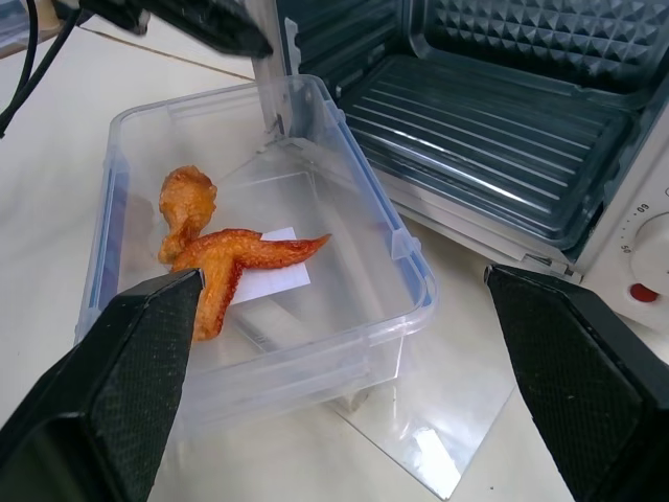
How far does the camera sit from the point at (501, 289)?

Roughly 9.6 cm from the viewpoint.

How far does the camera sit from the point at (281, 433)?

Roughly 21.6 cm from the viewpoint.

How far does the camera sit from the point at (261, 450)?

Roughly 21.2 cm from the viewpoint.

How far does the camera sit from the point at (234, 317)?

Roughly 25.9 cm from the viewpoint.

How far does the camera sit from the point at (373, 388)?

Roughly 22.7 cm from the viewpoint.

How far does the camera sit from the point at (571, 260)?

Roughly 22.3 cm from the viewpoint.

